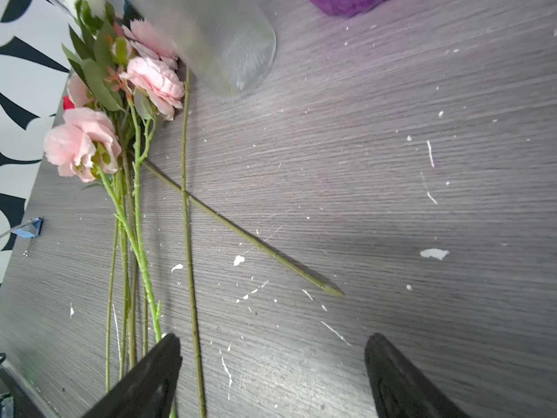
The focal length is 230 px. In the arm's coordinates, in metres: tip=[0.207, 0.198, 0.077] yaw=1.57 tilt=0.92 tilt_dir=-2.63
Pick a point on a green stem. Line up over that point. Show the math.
Green stem: pixel (155, 171)
Where the gripper would land: (329, 323)
Offset right in the picture ≈ -0.202 m
Offset up in the picture ≈ 0.146 m
Picture right, in the arm's axes = (cos(yaw), sin(yaw)) = (cos(1.57), sin(1.57)) = (0.001, 1.000)
Picture up, in the arm's axes = (-sin(yaw), cos(yaw)) = (-1.000, 0.001)
Move = offset right * picture right + offset up * picture up = -0.202 * (0.001, 1.000) + 0.146 * (-1.000, 0.001) = (-0.146, -0.202) m
New position = tip + move = (0.207, 0.198) + (-0.146, -0.202) = (0.061, -0.004) m
Length of the move = sqrt((-0.146)^2 + (-0.202)^2) = 0.249 m
Already lined up (within 0.02 m)? 0.249 >= 0.02, so no
